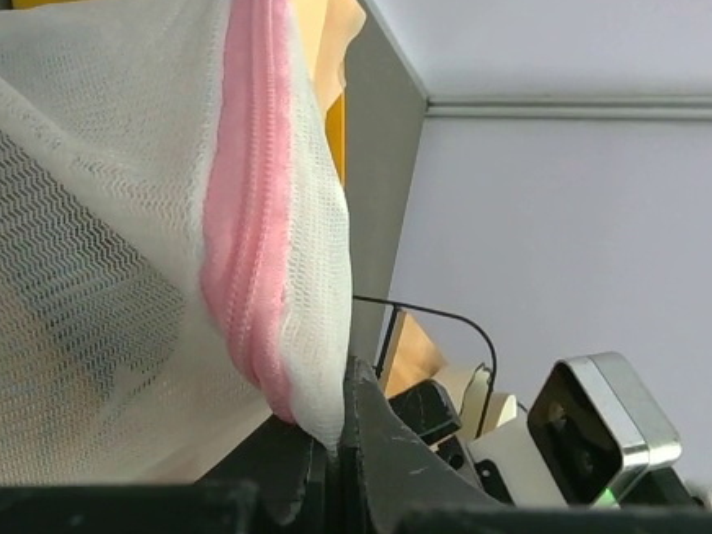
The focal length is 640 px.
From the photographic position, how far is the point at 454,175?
103.4 cm

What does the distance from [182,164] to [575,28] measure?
2.722 ft

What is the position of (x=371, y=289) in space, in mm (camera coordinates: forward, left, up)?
(890, -21, -32)

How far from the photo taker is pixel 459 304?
38.22 inches

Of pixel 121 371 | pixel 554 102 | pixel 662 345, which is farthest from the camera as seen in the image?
pixel 554 102

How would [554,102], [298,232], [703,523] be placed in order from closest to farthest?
[703,523] < [298,232] < [554,102]

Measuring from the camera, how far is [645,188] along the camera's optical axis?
91.7cm

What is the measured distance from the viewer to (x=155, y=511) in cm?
3.3

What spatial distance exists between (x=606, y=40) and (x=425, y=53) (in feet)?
0.807

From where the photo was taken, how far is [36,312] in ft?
0.360

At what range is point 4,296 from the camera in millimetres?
108

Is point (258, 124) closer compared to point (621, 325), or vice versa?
point (258, 124)

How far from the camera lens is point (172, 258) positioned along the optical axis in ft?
0.310

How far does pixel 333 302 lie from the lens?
100 mm

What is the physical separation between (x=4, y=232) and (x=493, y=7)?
80.1 cm

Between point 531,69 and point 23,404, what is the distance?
92.7cm

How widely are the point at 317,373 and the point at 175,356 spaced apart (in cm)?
3.6

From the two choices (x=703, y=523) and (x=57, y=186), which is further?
(x=57, y=186)

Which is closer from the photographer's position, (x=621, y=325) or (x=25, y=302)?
(x=25, y=302)

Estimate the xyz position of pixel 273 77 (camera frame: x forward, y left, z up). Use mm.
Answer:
(100, 13, 29)

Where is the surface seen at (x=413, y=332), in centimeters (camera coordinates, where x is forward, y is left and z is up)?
(56.6, -5.1, -5.8)

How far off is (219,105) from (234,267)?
0.029 meters

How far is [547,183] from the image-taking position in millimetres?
973
